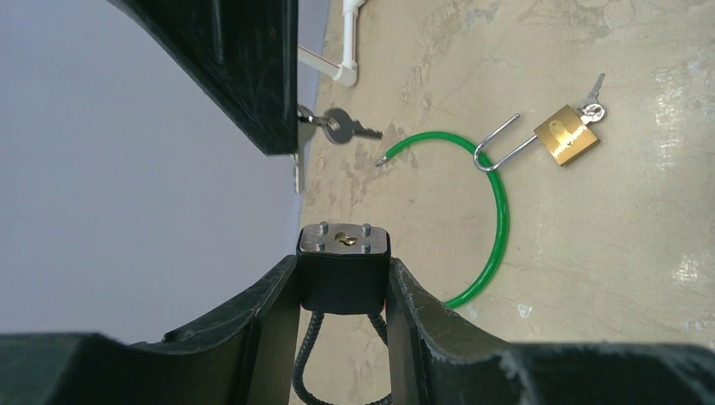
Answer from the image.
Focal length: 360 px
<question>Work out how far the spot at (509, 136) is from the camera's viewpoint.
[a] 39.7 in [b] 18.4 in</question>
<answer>b</answer>
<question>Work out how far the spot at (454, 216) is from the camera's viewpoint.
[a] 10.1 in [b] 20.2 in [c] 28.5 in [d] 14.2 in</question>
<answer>b</answer>
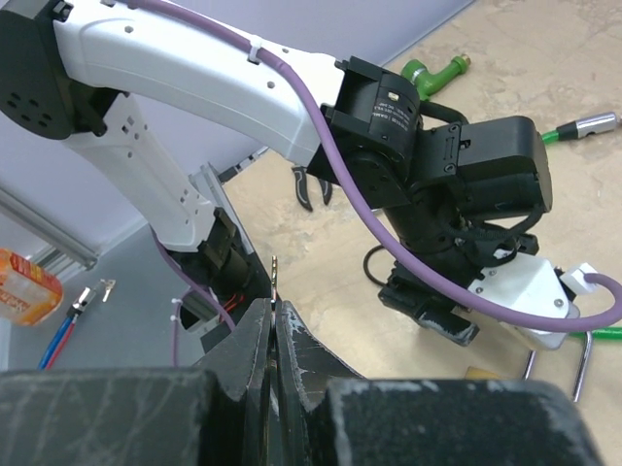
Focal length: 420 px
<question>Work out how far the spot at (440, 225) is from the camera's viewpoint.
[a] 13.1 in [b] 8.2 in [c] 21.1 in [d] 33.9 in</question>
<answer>a</answer>
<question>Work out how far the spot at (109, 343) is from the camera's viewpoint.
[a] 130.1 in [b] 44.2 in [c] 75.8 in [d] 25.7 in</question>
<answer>d</answer>
